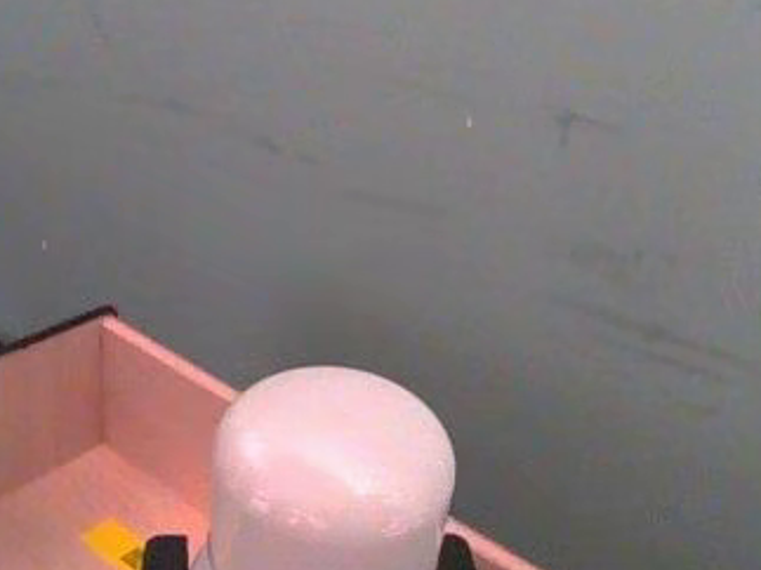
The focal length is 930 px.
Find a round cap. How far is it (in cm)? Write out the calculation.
Pixel: (333, 467)
Edges: (214, 502), (447, 510)
Span in pixels = √((447 - 214)² + (510 - 502)²) = 233 px
Physical span ≈ 3.1 cm
Distance = focal length × physical span / span in pixels = 930 × 3.1 / 233 = 12.4 cm
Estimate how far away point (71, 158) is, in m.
0.463
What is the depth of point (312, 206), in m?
0.367
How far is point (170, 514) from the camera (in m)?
0.317
